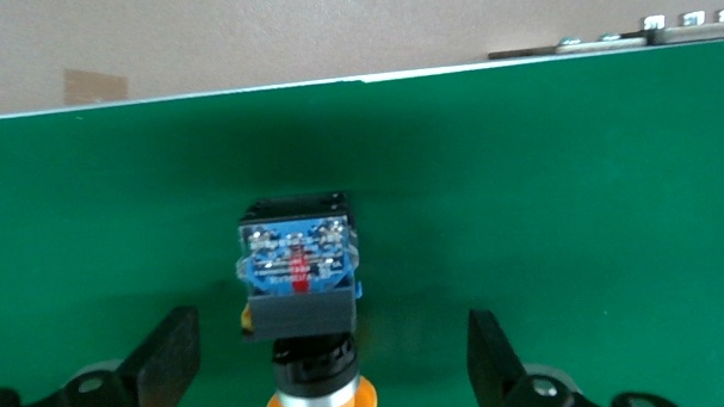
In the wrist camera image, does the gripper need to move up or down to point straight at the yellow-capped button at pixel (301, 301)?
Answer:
The gripper should go up.
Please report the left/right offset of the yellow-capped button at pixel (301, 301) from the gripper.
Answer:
Looks like 0.9 cm to the left.
